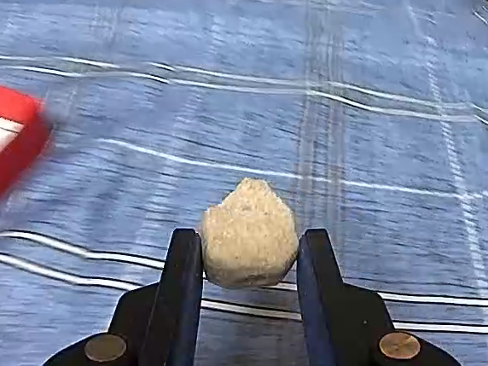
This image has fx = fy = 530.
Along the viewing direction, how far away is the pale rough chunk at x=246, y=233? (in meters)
0.117 meters
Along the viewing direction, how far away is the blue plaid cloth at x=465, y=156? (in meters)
0.288 meters
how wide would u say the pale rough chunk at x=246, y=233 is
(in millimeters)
22 millimeters
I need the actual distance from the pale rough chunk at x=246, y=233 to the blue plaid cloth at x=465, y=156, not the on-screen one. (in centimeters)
21.6 centimeters
